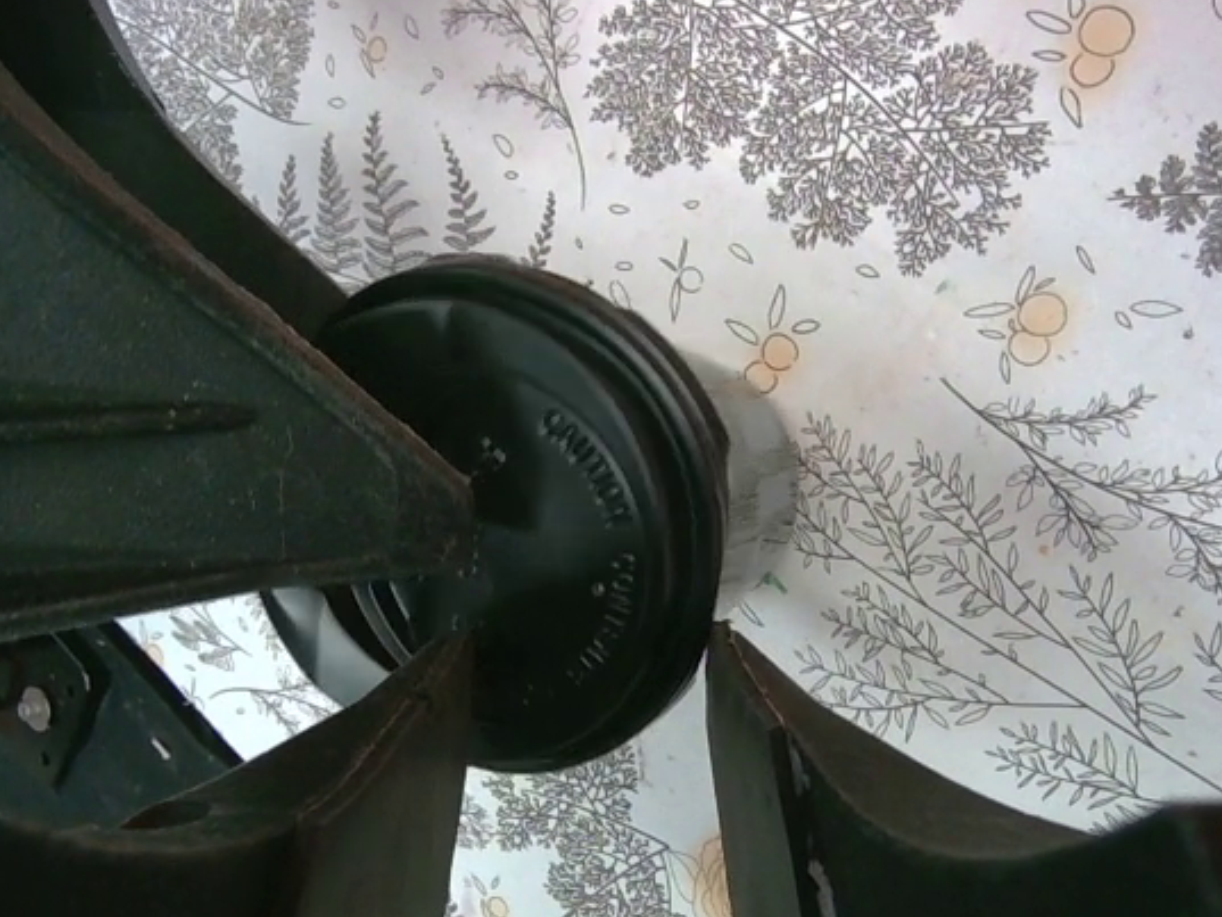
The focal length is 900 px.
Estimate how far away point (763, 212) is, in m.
0.23
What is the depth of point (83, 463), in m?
0.11
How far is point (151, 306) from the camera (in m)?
0.10
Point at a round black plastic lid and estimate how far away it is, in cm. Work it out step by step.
Pixel: (563, 560)
Edges: (497, 258), (600, 755)
Apparent span = √((600 − 497)² + (755 − 258)²) = 508 px
Actual span ≈ 8.3 cm
Depth = focal length × actual span ÷ apparent span = 900 × 8.3 ÷ 508 = 14.7 cm
